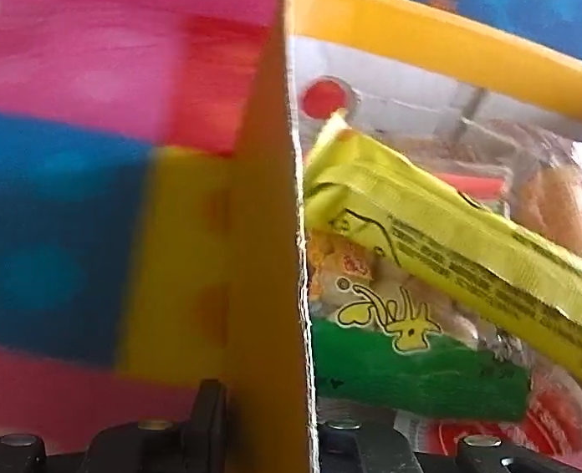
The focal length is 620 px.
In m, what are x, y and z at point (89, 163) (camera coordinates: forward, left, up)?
(0.214, 0.072, 0.026)

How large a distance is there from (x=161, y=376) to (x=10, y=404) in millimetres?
43

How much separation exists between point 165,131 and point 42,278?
0.271ft

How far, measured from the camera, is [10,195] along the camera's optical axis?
195 mm

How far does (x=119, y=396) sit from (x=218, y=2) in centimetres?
21.0

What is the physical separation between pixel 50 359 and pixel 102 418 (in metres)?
0.02

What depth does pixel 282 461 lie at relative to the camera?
104 mm

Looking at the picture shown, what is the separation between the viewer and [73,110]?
0.23 meters

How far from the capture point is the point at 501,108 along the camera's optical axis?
21.7cm

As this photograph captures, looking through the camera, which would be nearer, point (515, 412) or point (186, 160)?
point (515, 412)

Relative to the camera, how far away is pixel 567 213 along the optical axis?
0.544 ft

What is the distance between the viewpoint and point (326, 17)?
0.660 ft

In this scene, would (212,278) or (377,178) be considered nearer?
(377,178)

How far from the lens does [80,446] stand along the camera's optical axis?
14.8 centimetres

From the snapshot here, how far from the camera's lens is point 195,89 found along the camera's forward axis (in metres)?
0.26

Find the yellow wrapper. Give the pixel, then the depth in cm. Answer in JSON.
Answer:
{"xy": [522, 272], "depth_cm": 13.6}

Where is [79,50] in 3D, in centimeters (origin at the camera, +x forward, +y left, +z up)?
(25.8, 9.2, 8.3)

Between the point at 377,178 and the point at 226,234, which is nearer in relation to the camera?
the point at 377,178
